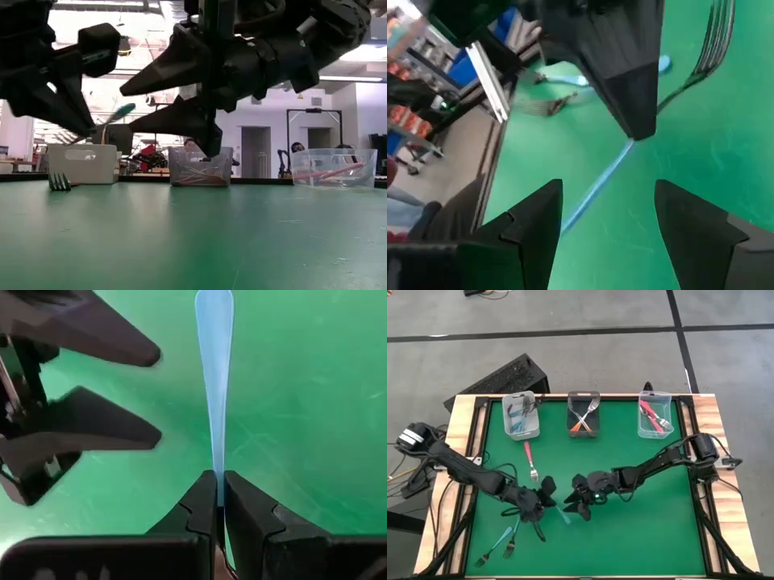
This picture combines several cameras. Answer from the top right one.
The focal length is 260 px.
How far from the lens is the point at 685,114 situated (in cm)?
20.4

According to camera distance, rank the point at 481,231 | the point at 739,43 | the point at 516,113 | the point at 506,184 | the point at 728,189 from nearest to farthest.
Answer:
1. the point at 481,231
2. the point at 728,189
3. the point at 739,43
4. the point at 506,184
5. the point at 516,113

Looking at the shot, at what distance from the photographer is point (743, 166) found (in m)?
0.156

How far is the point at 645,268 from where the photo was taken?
0.162 m

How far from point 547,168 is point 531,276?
0.218 meters

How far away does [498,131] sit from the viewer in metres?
0.414

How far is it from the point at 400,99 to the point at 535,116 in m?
0.335

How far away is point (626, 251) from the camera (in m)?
0.176

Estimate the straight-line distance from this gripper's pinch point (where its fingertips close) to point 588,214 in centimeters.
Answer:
11.1

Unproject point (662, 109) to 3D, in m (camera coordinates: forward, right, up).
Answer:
(0.222, 0.071, 0.030)

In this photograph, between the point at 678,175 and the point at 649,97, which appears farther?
the point at 678,175

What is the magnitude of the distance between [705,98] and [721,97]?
1.2 centimetres

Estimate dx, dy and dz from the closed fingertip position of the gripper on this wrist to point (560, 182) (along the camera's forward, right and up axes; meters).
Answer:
(-0.005, -0.022, 0.004)

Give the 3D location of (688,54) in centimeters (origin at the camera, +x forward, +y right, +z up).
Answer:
(23.8, 9.9, 8.3)

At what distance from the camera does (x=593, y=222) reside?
206 millimetres

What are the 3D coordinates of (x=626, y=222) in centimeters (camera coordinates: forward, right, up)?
(18.7, 3.3, -5.6)

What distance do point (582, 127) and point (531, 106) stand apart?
12.9 cm

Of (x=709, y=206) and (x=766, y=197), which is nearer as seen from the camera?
(x=709, y=206)

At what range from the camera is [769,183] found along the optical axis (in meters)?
0.143

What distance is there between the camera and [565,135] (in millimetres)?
295

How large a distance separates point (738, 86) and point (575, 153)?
0.500 feet

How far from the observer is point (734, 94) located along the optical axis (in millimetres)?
185

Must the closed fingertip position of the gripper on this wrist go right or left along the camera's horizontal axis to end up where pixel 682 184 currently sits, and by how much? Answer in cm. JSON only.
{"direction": "right", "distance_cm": 5.6}

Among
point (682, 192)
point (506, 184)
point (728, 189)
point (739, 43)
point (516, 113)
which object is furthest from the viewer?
point (516, 113)

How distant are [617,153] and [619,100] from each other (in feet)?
0.375

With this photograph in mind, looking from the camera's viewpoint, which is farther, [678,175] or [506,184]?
[506,184]

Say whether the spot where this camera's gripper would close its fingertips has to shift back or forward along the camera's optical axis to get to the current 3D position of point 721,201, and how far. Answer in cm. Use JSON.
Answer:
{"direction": "forward", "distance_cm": 4.6}
